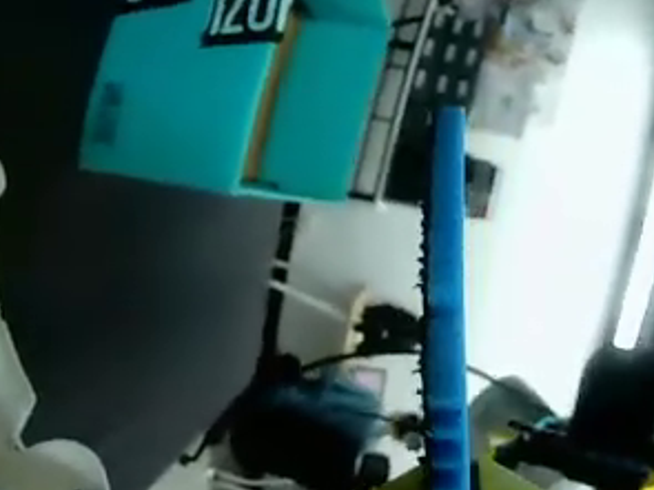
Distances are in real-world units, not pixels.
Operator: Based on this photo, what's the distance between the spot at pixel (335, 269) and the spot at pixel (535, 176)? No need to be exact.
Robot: 1.5 m.
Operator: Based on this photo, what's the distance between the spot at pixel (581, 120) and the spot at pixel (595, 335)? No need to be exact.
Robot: 1.6 m.
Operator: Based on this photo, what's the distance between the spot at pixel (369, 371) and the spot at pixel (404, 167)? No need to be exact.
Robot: 1.3 m.
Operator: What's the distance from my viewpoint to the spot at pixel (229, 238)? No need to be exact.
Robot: 0.7 m.
